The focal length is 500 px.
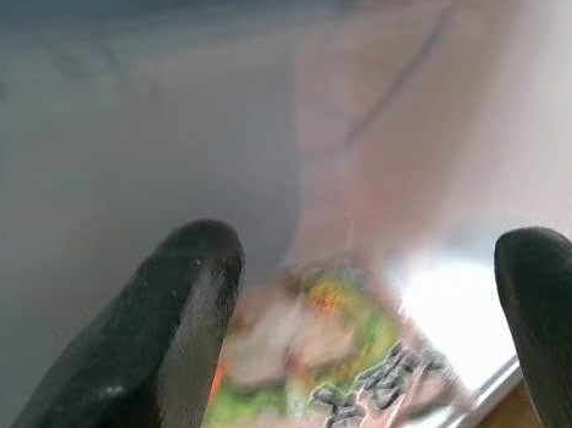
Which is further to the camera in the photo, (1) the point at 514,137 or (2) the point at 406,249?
(2) the point at 406,249

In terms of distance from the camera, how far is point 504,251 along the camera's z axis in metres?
0.095

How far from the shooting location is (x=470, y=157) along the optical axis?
32.7 centimetres

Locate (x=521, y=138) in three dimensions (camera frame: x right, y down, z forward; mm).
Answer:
(144, -46, 291)

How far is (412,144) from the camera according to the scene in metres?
0.363

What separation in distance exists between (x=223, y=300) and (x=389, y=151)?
0.314 m

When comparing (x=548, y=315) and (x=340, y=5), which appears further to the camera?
(x=340, y=5)

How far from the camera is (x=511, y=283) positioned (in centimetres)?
9.1

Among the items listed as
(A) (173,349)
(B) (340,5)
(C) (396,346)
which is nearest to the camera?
(A) (173,349)

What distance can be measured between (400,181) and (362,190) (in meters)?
0.041

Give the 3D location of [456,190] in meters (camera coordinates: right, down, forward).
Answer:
(0.123, -0.016, 0.347)

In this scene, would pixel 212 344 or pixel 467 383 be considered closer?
pixel 212 344

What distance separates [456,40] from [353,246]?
0.571ft

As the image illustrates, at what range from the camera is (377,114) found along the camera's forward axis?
37.6cm

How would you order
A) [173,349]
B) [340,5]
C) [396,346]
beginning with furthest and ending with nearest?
[340,5] > [396,346] > [173,349]

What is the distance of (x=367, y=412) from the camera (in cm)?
23.8

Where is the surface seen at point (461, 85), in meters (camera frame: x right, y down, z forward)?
(0.114, -0.082, 0.308)

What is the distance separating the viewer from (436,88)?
0.326 m

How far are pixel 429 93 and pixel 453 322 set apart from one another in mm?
155

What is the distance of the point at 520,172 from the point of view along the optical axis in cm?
30.1

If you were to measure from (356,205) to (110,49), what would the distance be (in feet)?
0.764

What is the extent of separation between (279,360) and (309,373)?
1.7cm

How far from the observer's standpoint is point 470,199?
34.1cm
